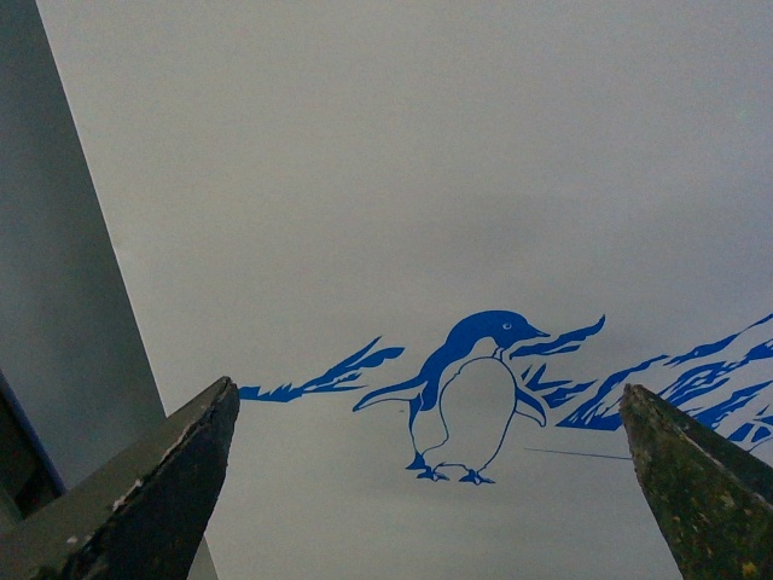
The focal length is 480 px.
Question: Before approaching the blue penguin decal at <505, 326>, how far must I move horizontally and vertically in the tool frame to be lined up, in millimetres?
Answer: right by 50 millimeters, down by 63 millimeters

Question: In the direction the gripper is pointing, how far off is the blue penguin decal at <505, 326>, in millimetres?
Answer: ~121 millimeters

